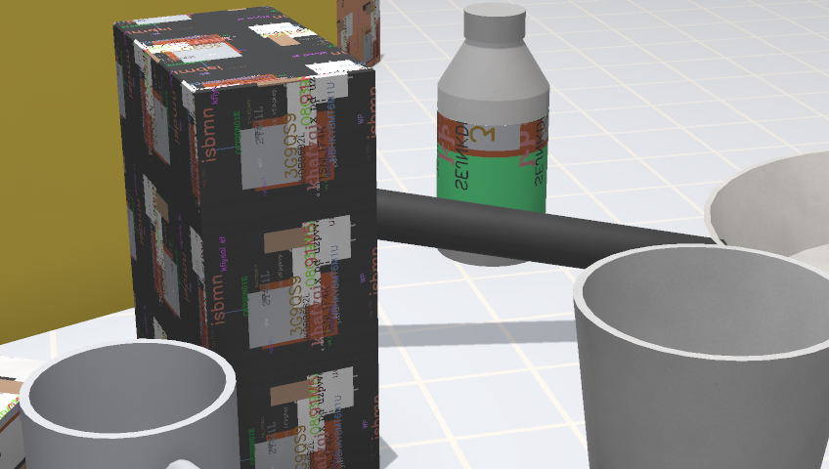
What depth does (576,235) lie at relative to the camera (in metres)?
0.65

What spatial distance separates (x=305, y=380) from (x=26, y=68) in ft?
0.66

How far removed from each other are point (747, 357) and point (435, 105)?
59.9 centimetres

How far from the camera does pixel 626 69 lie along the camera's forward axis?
1.09 meters

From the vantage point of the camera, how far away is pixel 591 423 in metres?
0.47

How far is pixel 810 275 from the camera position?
0.48 metres

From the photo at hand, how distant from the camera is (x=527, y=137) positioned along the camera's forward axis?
2.396 feet

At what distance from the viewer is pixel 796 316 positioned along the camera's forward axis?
48.9 cm

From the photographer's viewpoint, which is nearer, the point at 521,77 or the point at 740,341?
the point at 740,341

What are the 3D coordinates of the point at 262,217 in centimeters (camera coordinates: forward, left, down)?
(50.9, 5.1, -0.6)

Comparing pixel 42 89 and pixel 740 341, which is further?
pixel 42 89

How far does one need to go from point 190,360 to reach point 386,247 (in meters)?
0.30

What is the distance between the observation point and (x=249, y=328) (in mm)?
522

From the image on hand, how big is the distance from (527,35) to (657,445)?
2.512 feet

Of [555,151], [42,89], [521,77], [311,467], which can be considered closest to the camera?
[311,467]

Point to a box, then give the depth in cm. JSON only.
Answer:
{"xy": [258, 222], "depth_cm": 50.9}

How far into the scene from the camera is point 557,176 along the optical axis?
87.5 cm

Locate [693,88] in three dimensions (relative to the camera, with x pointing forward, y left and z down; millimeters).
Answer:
(1042, -193, -101)
